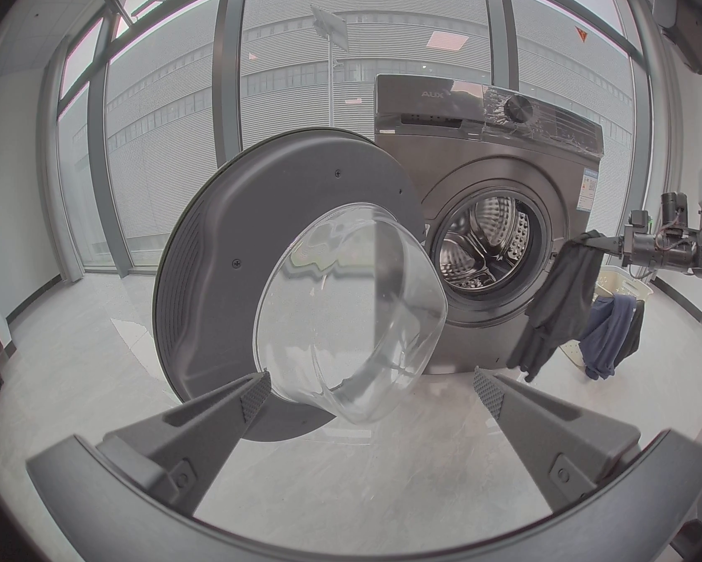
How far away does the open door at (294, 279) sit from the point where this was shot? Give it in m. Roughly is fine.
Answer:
The open door at (294, 279) has a depth from the camera of 0.20 m.
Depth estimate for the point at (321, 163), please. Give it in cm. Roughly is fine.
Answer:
The depth of the point at (321, 163) is 18 cm.
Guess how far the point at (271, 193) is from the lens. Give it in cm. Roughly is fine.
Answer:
Along the camera's viewing axis, the point at (271, 193) is 16 cm out.
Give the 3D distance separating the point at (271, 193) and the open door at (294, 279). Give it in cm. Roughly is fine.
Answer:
Going straight from the point at (271, 193) to the open door at (294, 279) covers 8 cm.
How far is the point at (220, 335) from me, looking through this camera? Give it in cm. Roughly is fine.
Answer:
The point at (220, 335) is at a depth of 17 cm.
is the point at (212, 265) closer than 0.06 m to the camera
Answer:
No.
